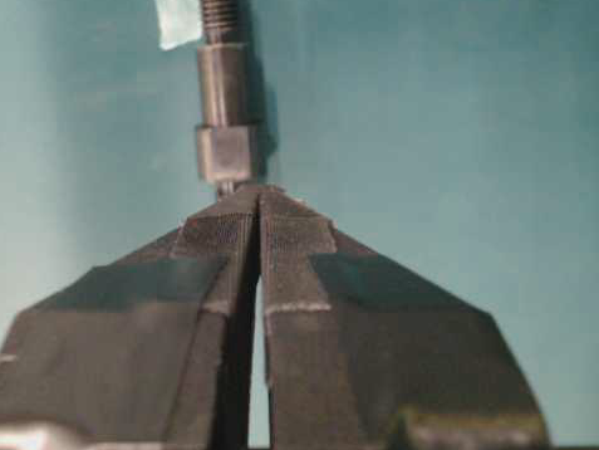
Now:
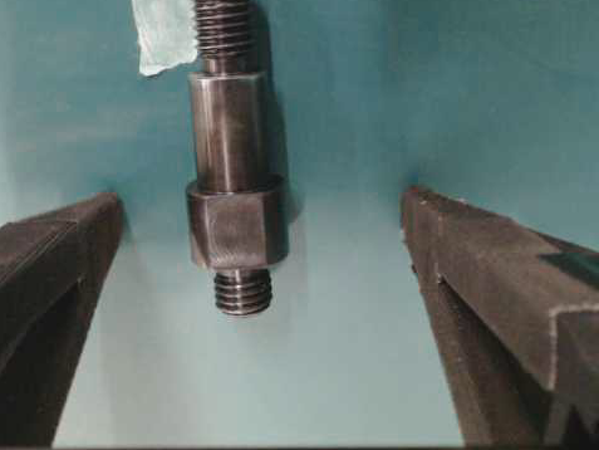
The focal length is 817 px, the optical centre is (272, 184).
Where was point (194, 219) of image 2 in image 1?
[200, 147]
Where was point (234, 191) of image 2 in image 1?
[228, 125]
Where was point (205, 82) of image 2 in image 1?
[207, 49]
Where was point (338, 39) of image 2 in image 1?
[299, 21]
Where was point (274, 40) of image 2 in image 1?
[254, 22]
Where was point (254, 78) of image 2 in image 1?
[241, 46]
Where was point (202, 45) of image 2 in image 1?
[205, 24]
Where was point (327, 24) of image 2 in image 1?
[291, 10]
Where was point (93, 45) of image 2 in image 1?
[128, 28]
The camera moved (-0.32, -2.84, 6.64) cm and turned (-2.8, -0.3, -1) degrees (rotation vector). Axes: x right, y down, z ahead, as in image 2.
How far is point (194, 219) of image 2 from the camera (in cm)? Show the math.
Same point in image 1: (200, 147)
Lens distortion: small
Without the rotation = (200, 147) rotated by (2.8, 0.3, 1) degrees = (205, 106)
Disparity in y = 106 − 219 = -113 px
Pixels from centre = 106 − 184 = -78 px
Depth = (focal length × move down − pixels from centre × move ahead) / disparity = (817 × (-2.84) − (-78) × 6.64) / (-113) = (-2320.28 − (-517.92)) / (-113) = -1802.36 / (-113) = 16.0 cm
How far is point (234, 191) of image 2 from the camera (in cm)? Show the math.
Same point in image 1: (228, 125)
Lens distortion: small
Without the rotation = (228, 125) rotated by (2.8, 0.3, 1) degrees = (233, 84)
Disparity in y = 84 − 191 = -107 px
Pixels from centre = 84 − 184 = -100 px
Depth = (focal length × move down − pixels from centre × move ahead) / disparity = (817 × (-2.84) − (-100) × 6.64) / (-107) = (-2320.28 − (-664)) / (-107) = -1656.28 / (-107) = 15.5 cm
